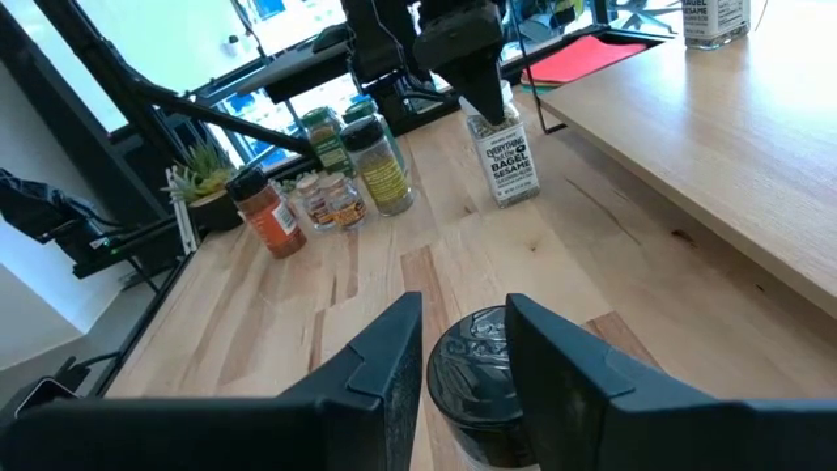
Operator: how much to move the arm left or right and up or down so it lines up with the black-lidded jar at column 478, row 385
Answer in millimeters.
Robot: 4 millimeters right and 24 millimeters down, roughly.
